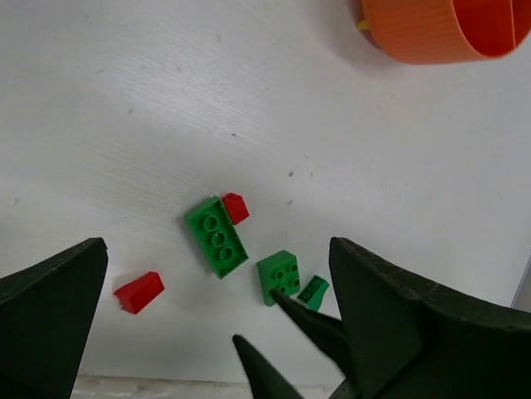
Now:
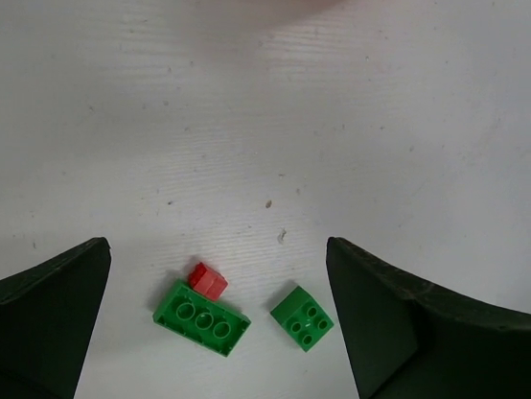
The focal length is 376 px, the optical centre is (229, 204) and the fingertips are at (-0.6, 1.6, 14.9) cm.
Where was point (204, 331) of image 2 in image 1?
[215, 248]
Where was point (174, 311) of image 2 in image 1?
[202, 220]
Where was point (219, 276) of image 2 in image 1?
[245, 206]
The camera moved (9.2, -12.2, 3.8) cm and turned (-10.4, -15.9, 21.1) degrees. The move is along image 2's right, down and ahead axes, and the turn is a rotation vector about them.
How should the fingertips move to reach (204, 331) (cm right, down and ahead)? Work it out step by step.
In image 1: (215, 248)
Lens distortion: small
Corrected for the turn = (215, 248) rotated by (10.4, 15.9, -21.1) degrees = (324, 164)
Parallax in y = 164 - 331 = -167 px
Pixels from centre = 164 - 204 = -40 px
Depth = (focal length * move down - pixels from centre * move ahead) / parallax = (376 * (-12.2) - (-40) * 3.8) / (-167) = (-4587.2 - (-152)) / (-167) = -4435.2 / (-167) = 26.6 cm
Right of the camera = (x - centre x) * depth / focal length = (204 - 229) * 26.6 / 376 = -1.8 cm
Down from the camera = (y - centre y) * depth / focal length = (331 - 204) * 26.6 / 376 = 9.0 cm
From the fingertips = (right, down, depth) - fingertips = (-1.8, 9.0, 26.6) - (-0.6, 1.6, 14.9) = (-1.2, 7.4, 11.7) cm
Would the fingertips close on that exact spot? no
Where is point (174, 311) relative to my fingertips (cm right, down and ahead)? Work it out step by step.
In image 1: (202, 220)
Lens distortion: small
Corrected for the turn = (202, 220) rotated by (10.4, 15.9, -21.1) degrees = (301, 142)
Parallax in y = 142 - 311 = -169 px
Pixels from centre = 142 - 204 = -62 px
Depth = (focal length * move down - pixels from centre * move ahead) / parallax = (376 * (-12.2) - (-62) * 3.8) / (-169) = (-4587.2 - (-235.6)) / (-169) = -4351.6 / (-169) = 25.7 cm
Right of the camera = (x - centre x) * depth / focal length = (174 - 229) * 25.7 / 376 = -3.8 cm
Down from the camera = (y - centre y) * depth / focal length = (311 - 204) * 25.7 / 376 = 7.3 cm
From the fingertips = (right, down, depth) - fingertips = (-3.8, 7.3, 25.7) - (-0.6, 1.6, 14.9) = (-3.2, 5.7, 10.8) cm
Would the fingertips close on that exact spot? no
